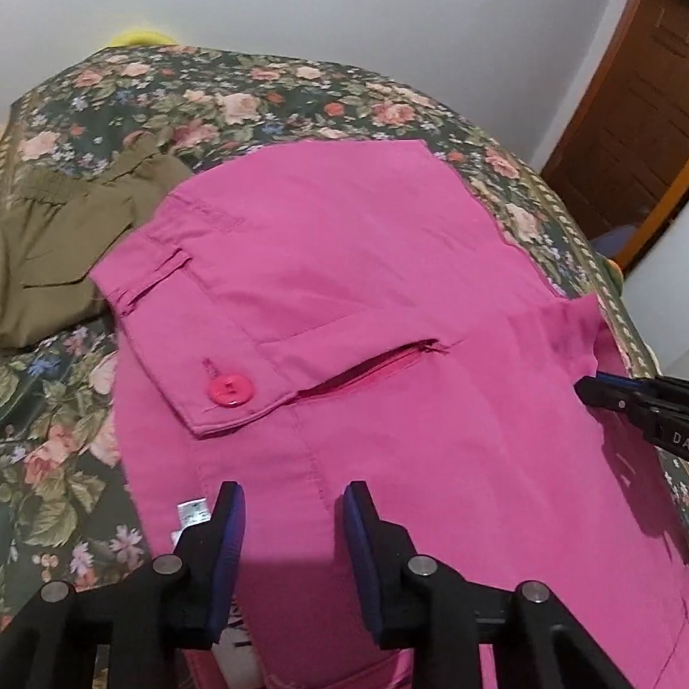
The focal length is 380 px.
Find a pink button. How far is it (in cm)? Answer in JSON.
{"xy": [229, 390], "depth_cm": 14.0}
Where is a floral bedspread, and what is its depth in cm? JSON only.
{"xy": [0, 445], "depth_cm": 19.5}
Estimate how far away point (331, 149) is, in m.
0.245
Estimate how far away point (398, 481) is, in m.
0.137
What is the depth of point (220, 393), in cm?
13.8
